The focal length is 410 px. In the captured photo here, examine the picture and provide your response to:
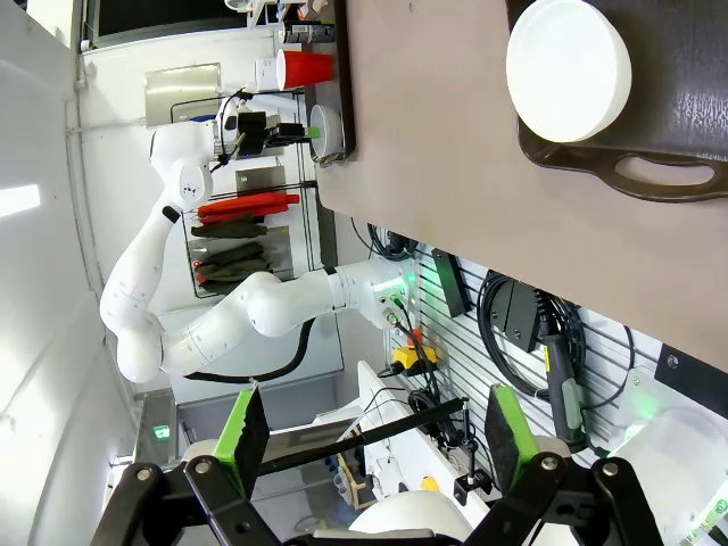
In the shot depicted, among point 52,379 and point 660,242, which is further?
point 52,379

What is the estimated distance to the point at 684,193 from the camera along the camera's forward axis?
20.1 cm

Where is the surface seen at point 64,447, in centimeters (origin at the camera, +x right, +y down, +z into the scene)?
(-224.4, 121.3, 226.4)

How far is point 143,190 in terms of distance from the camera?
12.437ft

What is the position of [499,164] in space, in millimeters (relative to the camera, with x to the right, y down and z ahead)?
(140, -127, 419)

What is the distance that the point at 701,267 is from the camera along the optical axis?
225mm

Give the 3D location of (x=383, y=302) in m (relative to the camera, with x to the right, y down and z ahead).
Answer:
(0.034, 0.048, 1.003)

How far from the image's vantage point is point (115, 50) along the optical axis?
3.24m

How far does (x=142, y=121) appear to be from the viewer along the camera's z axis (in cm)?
358.4

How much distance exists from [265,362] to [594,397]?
14.550 ft

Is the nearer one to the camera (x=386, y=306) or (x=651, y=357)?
(x=651, y=357)

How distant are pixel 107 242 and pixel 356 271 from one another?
12.835 ft

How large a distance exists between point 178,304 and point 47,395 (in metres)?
2.16

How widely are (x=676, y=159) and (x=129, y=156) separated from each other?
14.810 feet

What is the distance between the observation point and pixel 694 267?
0.758ft

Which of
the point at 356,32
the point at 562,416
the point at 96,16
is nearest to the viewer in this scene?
the point at 562,416

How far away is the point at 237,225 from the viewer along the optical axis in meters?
4.32

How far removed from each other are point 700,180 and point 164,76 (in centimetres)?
455.1

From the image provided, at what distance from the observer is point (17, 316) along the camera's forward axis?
201.7 centimetres

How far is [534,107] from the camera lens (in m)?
0.28

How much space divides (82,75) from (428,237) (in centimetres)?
451.6

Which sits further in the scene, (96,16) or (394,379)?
(96,16)

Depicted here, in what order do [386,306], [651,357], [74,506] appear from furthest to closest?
[74,506], [386,306], [651,357]
